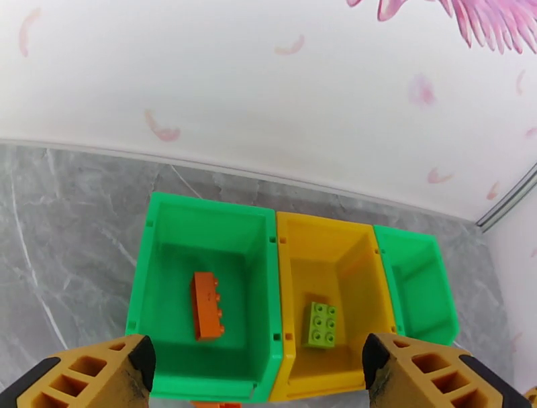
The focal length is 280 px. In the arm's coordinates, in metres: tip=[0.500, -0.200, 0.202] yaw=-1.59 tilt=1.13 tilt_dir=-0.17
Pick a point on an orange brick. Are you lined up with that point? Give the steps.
Orange brick: pixel (207, 305)
Going straight down, the gripper lands at: (204, 372)
Gap right in the picture ≈ -0.004 m
Gap up in the picture ≈ 0.063 m
Picture right, in the arm's axes = (cos(yaw), sin(yaw)) = (cos(-1.59), sin(-1.59)) = (-0.019, -1.000)
Picture up, in the arm's axes = (-sin(yaw), cos(yaw)) = (1.000, -0.019)
Move = gap right × picture right + gap up × picture up = -0.004 × (-0.019, -1.000) + 0.063 × (1.000, -0.019) = (0.063, 0.003) m
Goal = tip + move = (0.500, -0.200) + (0.063, 0.003) = (0.563, -0.197) m
Length of the move = √(0.063² + 0.003²) = 0.063 m
Lined up (within 0.02 m)? 0.063 ≥ 0.02, so no
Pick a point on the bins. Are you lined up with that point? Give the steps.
Bins: pixel (208, 225)
Going straight down, the gripper lands at: (204, 372)
Gap right in the picture ≈ -0.012 m
Gap up in the picture ≈ 0.140 m
Picture right, in the arm's axes = (cos(yaw), sin(yaw)) = (cos(-1.59), sin(-1.59)) = (-0.019, -1.000)
Picture up, in the arm's axes = (-sin(yaw), cos(yaw)) = (1.000, -0.019)
Move = gap right × picture right + gap up × picture up = -0.012 × (-0.019, -1.000) + 0.140 × (1.000, -0.019) = (0.140, 0.009) m
Goal = tip + move = (0.500, -0.200) + (0.140, 0.009) = (0.640, -0.191) m
Length of the move = √(0.140² + 0.009²) = 0.140 m
Lined up (within 0.02 m)? 0.140 ≥ 0.02, so no
